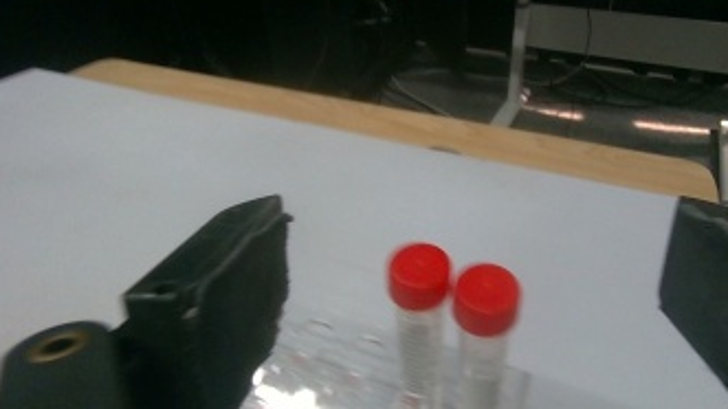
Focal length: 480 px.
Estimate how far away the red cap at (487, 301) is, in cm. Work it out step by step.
Physical span ≈ 2.1 cm
Edges: (487, 264), (487, 335)
Span in pixels = 335 − 264 = 71 px
Depth = focal length × physical span ÷ span in pixels = 480 × 2.1 ÷ 71 = 14.2 cm
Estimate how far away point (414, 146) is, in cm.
48.8
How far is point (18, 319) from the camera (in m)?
0.294
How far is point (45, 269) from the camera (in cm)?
32.9
